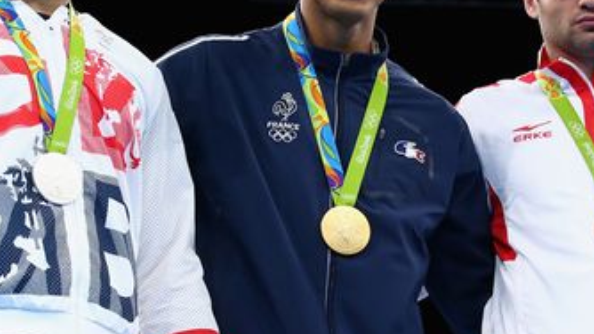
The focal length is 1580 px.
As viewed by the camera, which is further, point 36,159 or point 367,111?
point 367,111

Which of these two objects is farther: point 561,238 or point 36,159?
point 561,238

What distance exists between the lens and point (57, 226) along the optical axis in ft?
10.8

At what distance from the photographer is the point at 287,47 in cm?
405

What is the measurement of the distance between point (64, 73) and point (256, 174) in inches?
21.1

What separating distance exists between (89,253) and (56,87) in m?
0.39

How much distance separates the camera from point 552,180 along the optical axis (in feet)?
13.2

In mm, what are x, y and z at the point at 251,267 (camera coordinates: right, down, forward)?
(-106, 236, 3726)

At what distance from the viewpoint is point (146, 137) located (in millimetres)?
3698

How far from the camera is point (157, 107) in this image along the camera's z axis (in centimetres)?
373

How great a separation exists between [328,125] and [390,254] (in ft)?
1.18

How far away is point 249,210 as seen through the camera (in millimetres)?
3755

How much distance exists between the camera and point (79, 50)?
3.57 metres

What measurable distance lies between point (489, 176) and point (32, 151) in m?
1.36

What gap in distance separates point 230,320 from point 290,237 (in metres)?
0.24

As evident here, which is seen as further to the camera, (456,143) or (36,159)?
(456,143)

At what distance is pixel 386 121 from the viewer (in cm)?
399

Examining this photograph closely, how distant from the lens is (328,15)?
159 inches

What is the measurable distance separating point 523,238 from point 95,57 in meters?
1.19

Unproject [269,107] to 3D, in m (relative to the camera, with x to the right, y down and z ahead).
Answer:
(-0.07, -0.15, 3.89)

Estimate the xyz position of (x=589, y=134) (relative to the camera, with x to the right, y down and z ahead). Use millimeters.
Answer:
(769, -87, 4114)
